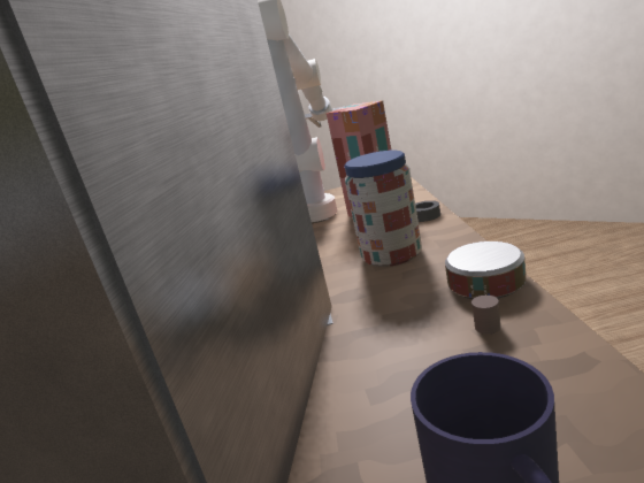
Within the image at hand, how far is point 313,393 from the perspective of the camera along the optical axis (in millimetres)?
437

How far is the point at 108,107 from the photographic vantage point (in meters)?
0.210

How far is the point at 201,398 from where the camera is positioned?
247 millimetres

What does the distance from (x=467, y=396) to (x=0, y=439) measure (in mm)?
266

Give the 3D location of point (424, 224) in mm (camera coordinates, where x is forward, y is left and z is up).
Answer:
(768, -163, 26)

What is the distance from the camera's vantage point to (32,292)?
0.199m

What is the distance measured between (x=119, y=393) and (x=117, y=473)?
0.050 metres

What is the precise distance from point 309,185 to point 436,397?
62.0 cm

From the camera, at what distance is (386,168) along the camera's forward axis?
60.5 centimetres

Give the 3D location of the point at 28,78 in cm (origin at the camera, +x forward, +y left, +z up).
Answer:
(17.2, 10.3, 5.7)

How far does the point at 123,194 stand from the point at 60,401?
100mm

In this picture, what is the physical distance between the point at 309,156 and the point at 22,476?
0.686 metres

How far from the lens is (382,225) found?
0.627 m

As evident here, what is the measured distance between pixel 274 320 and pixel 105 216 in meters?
0.198

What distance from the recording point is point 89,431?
0.740ft

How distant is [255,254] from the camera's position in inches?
14.03

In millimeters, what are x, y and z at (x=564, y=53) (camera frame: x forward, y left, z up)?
(2338, -1159, 899)

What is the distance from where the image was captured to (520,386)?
11.70 inches
